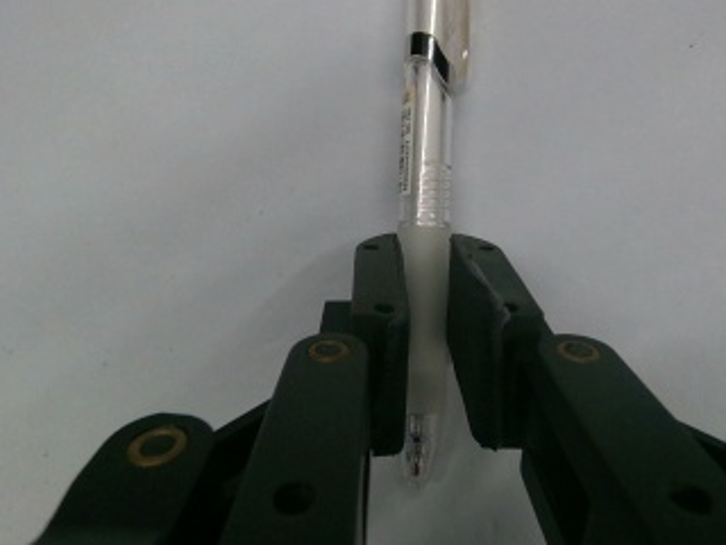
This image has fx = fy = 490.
**Which is nearest the camera out of pixel x=296, y=132 and the pen near x=425, y=228?**
It looks like the pen near x=425, y=228 is nearer.

**Report the depth value at pixel x=380, y=332. (Unit: cm)**
It's roughly 7.9 cm from the lens.

**Please tell me the depth of pixel x=693, y=164 as seen from the camera. (Unit: cm)**
Its depth is about 10.7 cm.

**Please report the distance between the lens and pixel x=280, y=362. (Unit: cm)**
About 11.7 cm from the camera.

**What distance separates pixel x=166, y=121 from the camera in cm?**
12.7 cm, roughly.

